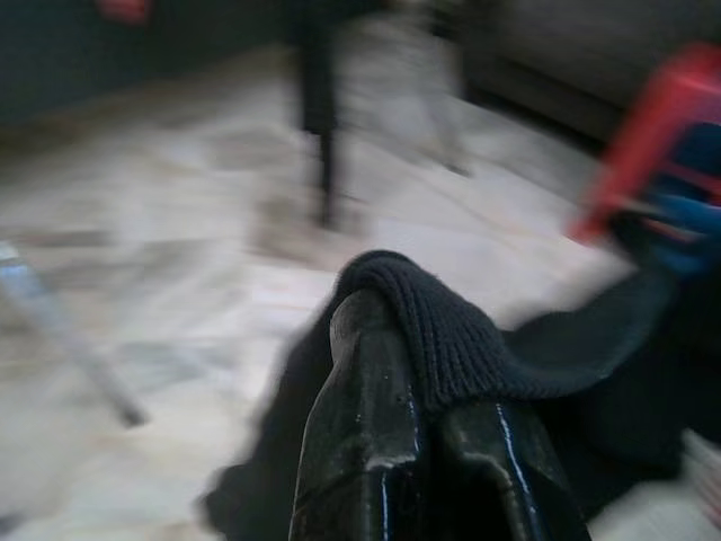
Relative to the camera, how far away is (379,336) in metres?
0.069

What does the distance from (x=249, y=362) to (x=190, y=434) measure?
6.34 inches

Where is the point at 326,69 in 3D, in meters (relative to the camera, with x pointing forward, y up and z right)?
(0.857, 0.378, -0.071)

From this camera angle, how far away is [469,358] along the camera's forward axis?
66 millimetres

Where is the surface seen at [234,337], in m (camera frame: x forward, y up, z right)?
(0.917, -0.136, -0.259)

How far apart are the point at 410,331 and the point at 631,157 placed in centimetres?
108.0

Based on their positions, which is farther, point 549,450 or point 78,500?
point 78,500

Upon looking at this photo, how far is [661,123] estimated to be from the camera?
90.1cm

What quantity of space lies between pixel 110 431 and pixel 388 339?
910 mm

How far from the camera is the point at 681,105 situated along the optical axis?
876mm

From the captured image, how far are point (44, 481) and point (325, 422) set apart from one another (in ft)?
3.130

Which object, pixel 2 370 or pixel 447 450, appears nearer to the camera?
pixel 447 450

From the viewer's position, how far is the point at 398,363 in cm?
6.5

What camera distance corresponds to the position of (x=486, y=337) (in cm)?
7.0

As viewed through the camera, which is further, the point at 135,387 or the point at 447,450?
the point at 135,387

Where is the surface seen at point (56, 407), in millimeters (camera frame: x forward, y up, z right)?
(828, -251, -560)

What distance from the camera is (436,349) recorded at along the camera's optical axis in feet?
0.219

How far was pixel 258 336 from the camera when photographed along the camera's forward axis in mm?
920

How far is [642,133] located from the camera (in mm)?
928

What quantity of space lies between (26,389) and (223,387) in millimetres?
367
